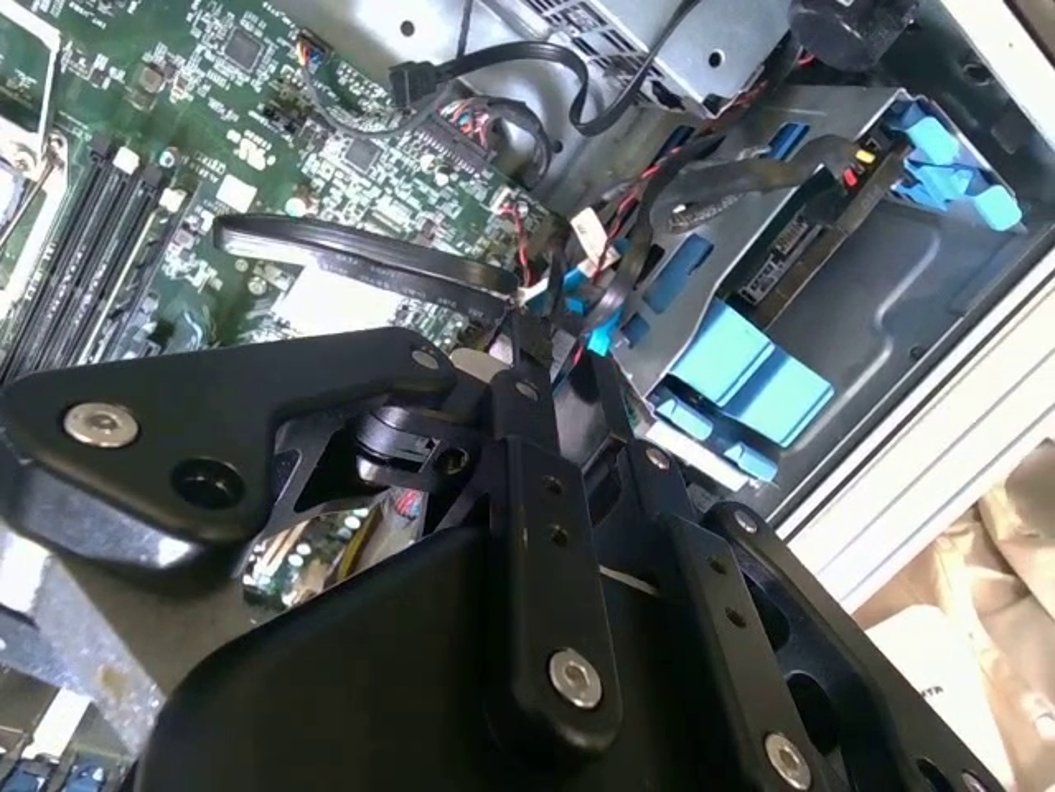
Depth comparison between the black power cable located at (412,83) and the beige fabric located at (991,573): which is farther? The beige fabric is the farther one.
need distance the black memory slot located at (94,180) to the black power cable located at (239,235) My estimate is 0.153m.
